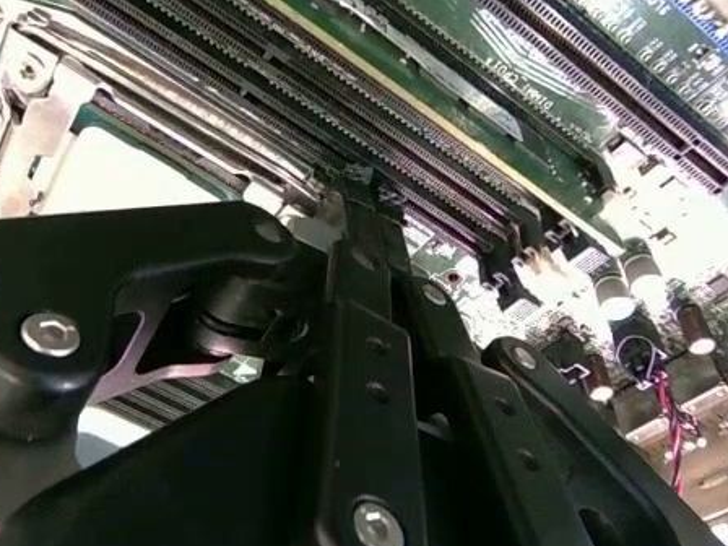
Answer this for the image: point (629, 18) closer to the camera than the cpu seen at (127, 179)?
yes
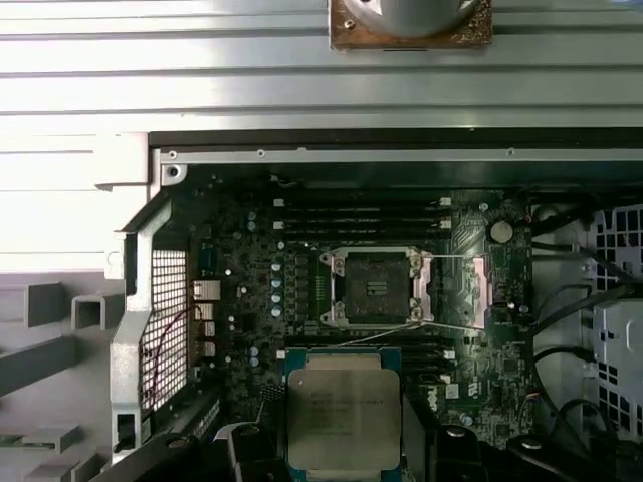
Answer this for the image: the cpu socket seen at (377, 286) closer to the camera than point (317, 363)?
no
